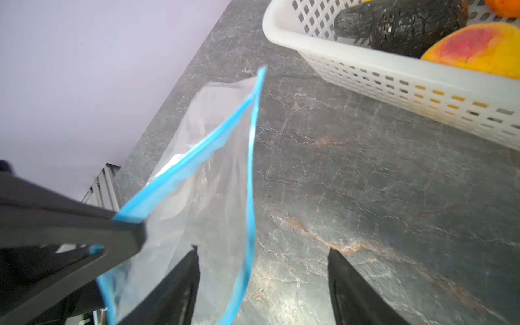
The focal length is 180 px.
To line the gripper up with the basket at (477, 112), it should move 146 mm to the right and 57 mm up.
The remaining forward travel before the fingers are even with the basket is 59 mm.
